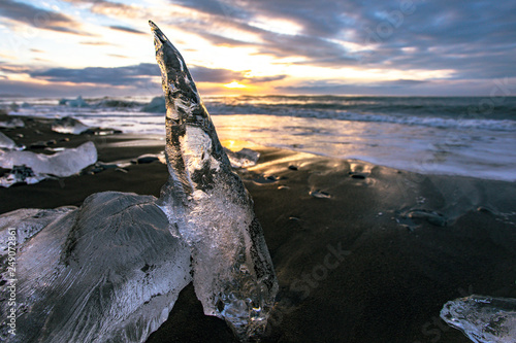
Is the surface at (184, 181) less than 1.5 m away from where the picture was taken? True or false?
True.

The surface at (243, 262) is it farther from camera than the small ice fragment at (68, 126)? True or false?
False.

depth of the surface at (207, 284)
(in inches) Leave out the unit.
39.1

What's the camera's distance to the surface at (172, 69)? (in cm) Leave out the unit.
97.5

